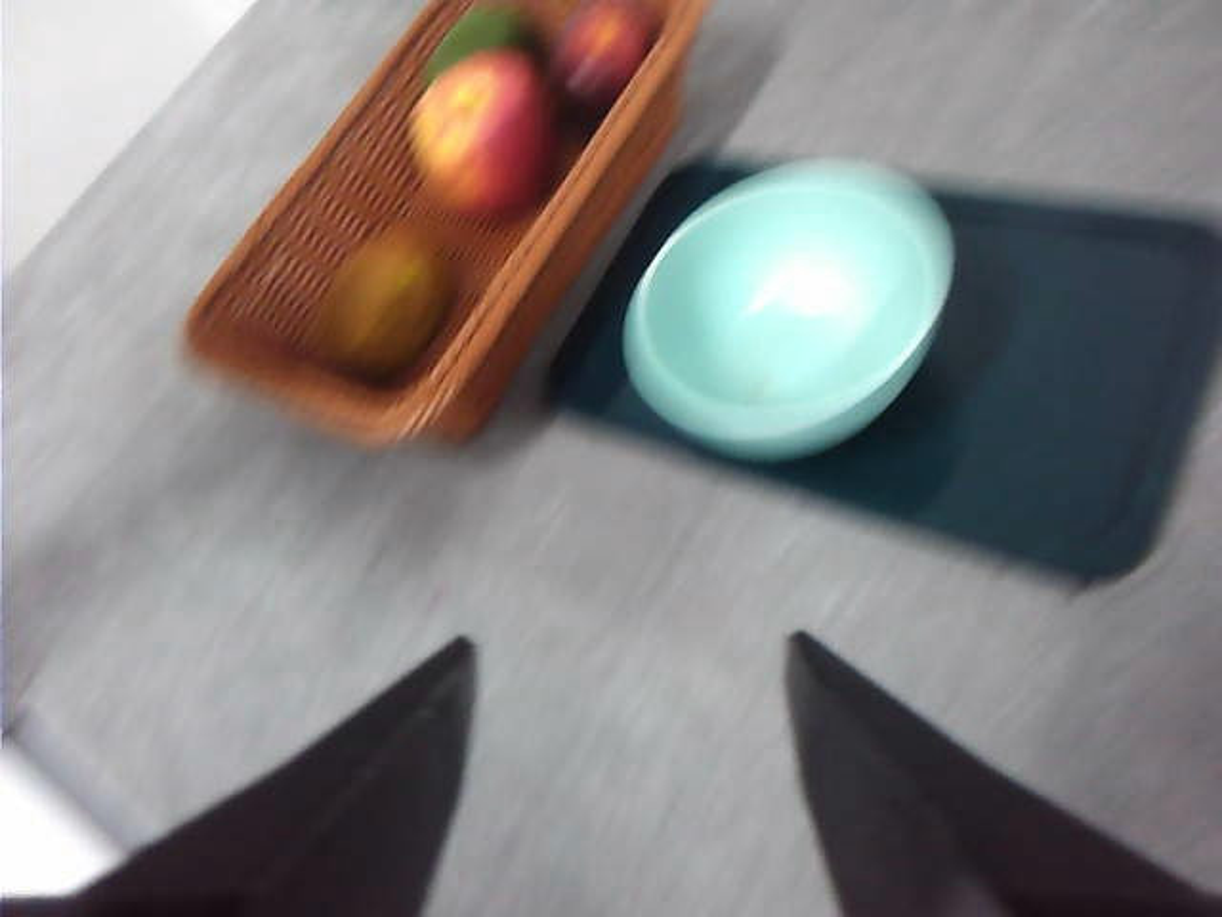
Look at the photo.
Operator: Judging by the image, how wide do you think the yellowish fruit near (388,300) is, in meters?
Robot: That'd be about 0.058 meters.
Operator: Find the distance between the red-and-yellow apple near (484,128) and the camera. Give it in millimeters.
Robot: 437 millimeters or so.
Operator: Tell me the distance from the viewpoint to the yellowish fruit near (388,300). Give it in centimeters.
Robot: That's 43.1 centimeters.
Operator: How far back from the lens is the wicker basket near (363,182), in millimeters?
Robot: Maybe 509 millimeters.
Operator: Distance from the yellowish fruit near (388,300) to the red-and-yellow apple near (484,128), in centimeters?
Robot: Looks like 10.0 centimeters.
